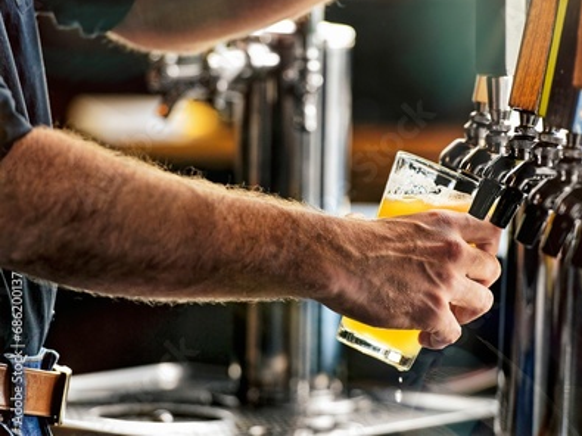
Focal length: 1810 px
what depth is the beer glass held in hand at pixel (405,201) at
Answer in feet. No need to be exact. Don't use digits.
four feet

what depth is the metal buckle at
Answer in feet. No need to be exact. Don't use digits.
five feet

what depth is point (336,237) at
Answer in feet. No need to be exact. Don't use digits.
four feet

